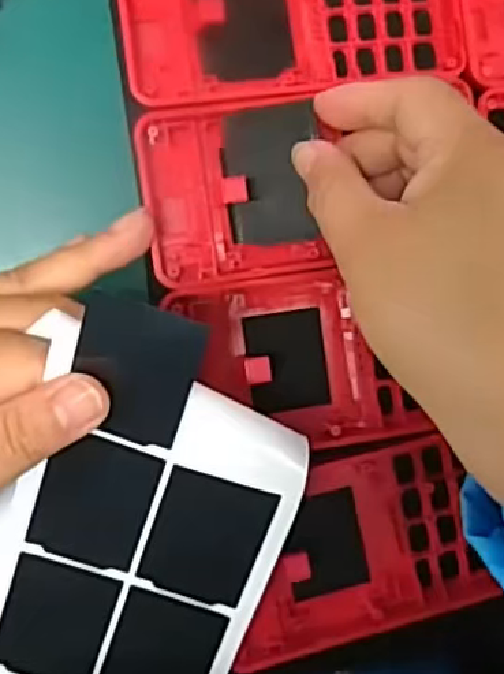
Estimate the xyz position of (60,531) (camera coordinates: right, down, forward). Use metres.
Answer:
(-0.060, 0.060, 0.264)

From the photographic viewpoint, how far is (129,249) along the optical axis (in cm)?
26.3

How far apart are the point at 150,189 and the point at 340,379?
0.317 feet

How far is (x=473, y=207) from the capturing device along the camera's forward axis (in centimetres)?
20.5

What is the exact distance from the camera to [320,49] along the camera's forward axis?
0.280m

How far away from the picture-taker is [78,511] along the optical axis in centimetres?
26.0

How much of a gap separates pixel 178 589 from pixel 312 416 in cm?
7.2

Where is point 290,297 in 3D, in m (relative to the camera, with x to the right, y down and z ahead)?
(0.014, -0.015, 0.288)

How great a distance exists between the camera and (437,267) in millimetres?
213

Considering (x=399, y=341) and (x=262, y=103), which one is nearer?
(x=399, y=341)

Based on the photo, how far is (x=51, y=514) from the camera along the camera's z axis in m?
0.261

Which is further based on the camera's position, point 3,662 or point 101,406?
point 3,662

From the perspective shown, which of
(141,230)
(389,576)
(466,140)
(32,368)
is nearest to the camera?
(466,140)

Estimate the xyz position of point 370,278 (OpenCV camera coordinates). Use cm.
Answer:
(3.4, -1.7, 22.2)

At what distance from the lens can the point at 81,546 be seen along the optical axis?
0.867 ft

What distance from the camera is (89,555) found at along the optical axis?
0.870 feet

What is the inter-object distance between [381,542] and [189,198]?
14.2 cm

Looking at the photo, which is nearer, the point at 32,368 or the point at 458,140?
the point at 458,140

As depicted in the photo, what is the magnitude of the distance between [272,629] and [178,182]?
16.1 centimetres

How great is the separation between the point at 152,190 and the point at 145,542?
0.115m

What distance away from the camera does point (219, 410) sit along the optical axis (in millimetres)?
248

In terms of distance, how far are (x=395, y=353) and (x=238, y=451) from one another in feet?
0.195

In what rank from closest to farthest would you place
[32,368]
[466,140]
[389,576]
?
[466,140] → [32,368] → [389,576]
